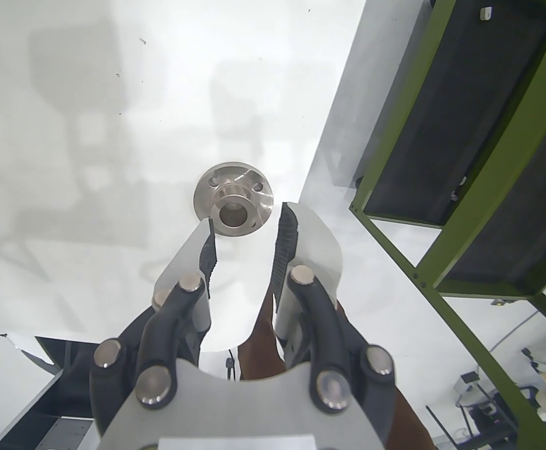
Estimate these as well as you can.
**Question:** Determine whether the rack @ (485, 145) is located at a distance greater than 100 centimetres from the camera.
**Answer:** no

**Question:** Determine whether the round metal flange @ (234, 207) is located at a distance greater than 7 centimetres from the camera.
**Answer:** yes

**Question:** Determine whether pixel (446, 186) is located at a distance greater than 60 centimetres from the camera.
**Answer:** yes

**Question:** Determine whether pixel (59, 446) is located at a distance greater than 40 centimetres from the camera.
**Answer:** yes

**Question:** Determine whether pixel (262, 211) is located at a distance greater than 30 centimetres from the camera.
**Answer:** no

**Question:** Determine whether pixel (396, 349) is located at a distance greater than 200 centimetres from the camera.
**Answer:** no

